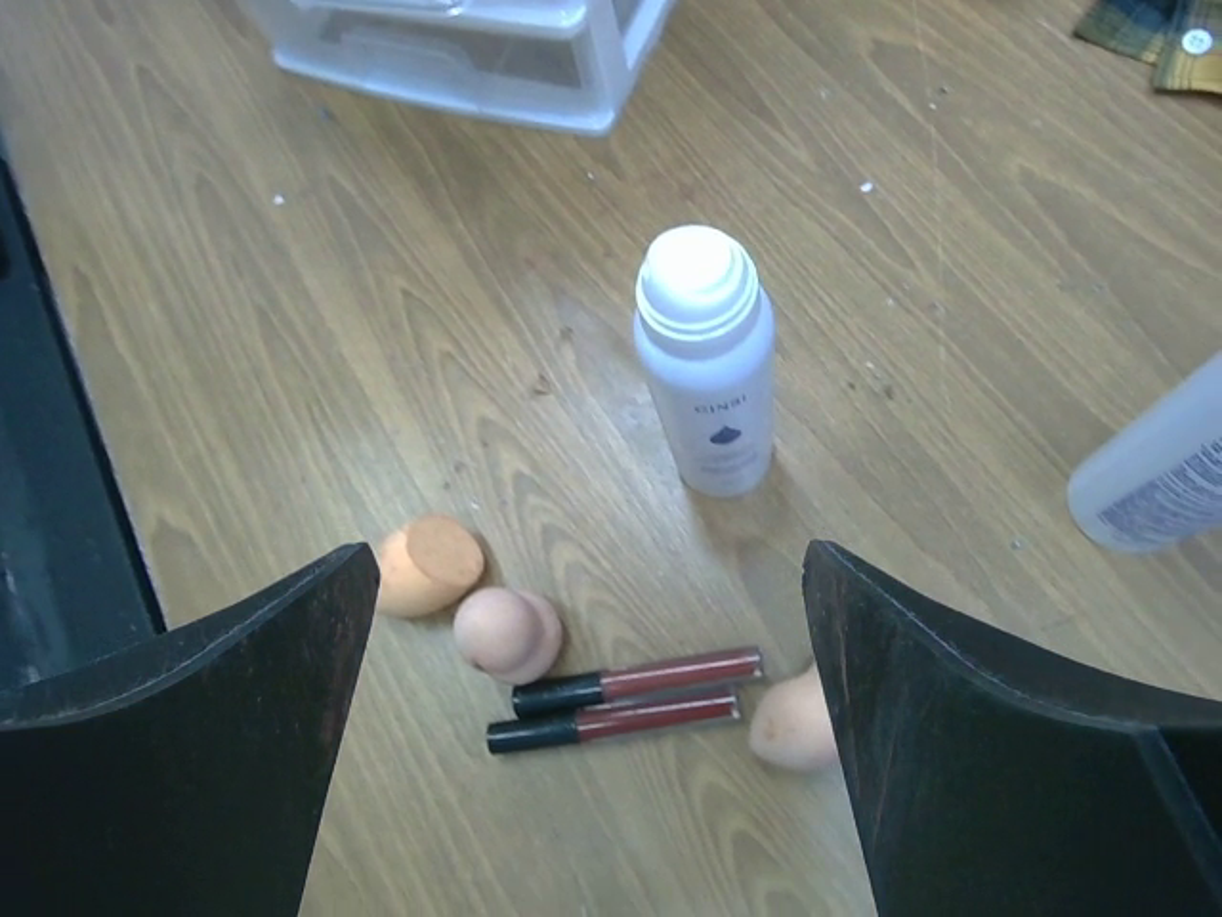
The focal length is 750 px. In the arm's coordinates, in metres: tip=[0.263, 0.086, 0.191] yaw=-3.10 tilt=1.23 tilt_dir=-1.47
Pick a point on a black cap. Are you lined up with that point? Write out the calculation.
Black cap: pixel (558, 730)
Spot straight below the gripper: (676, 652)
Error right in the picture ≈ -0.048 m
Error up in the picture ≈ -0.030 m
Picture right, in the arm's axes = (cos(yaw), sin(yaw)) = (cos(-3.10), sin(-3.10)) = (-0.999, -0.042)
Picture up, in the arm's axes = (-sin(yaw), cos(yaw)) = (0.042, -0.999)
Move = error right × picture right + error up × picture up = -0.048 × (-0.999, -0.042) + (-0.030) × (0.042, -0.999) = (0.047, 0.032) m
Target = tip + move = (0.263, 0.086) + (0.047, 0.032) = (0.310, 0.118) m
Distance to move = √(0.047² + 0.032²) = 0.057 m
Lined up (within 0.02 m)? 0.057 ≥ 0.02, so no
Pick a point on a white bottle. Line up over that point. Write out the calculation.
White bottle: pixel (707, 325)
Spot straight below the gripper: (676, 652)
Error right in the picture ≈ 0.026 m
Error up in the picture ≈ 0.070 m
Picture right, in the arm's axes = (cos(yaw), sin(yaw)) = (cos(-3.10), sin(-3.10)) = (-0.999, -0.042)
Picture up, in the arm's axes = (-sin(yaw), cos(yaw)) = (0.042, -0.999)
Move = error right × picture right + error up × picture up = 0.026 × (-0.999, -0.042) + 0.070 × (0.042, -0.999) = (-0.023, -0.071) m
Target = tip + move = (0.263, 0.086) + (-0.023, -0.071) = (0.240, 0.015) m
Distance to move = √((-0.023)² + (-0.071)²) = 0.075 m
Already lined up (within 0.02 m)? 0.075 ≥ 0.02, so no
